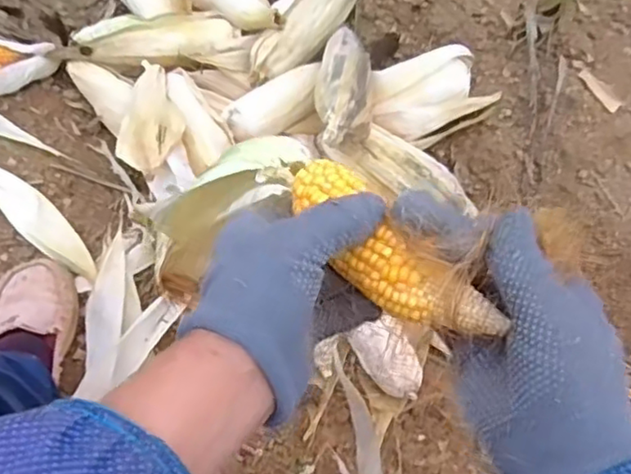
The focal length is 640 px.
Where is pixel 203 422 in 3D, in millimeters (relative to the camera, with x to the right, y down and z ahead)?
(-44, 73, 251)

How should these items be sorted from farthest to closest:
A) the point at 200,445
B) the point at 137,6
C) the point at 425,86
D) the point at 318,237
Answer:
1. the point at 137,6
2. the point at 425,86
3. the point at 318,237
4. the point at 200,445

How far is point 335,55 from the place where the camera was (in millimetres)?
747

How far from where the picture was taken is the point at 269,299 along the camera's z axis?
265 millimetres

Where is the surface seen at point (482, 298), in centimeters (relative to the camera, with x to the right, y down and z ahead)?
(7.7, 2.8, 29.3)

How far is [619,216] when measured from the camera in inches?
28.92

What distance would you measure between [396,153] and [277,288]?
1.516 ft

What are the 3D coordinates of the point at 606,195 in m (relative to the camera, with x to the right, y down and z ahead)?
(0.338, -0.048, 0.742)

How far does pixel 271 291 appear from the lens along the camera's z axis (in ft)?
0.873

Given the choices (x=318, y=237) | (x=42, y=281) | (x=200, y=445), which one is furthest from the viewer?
(x=42, y=281)

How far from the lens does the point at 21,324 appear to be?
640 mm

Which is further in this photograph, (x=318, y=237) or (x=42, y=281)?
(x=42, y=281)

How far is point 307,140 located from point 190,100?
15.4 cm

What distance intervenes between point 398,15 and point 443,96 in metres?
0.163

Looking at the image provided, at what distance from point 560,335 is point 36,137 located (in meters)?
0.716

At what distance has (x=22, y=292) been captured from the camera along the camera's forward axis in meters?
0.672

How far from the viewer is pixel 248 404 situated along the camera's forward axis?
0.265m

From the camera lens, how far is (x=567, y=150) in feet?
2.495

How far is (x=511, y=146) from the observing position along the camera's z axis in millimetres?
770

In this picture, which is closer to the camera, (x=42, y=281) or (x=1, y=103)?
(x=42, y=281)

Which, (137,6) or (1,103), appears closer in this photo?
(1,103)

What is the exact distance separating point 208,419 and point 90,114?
2.187 feet

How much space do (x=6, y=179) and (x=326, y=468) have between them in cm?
50.0
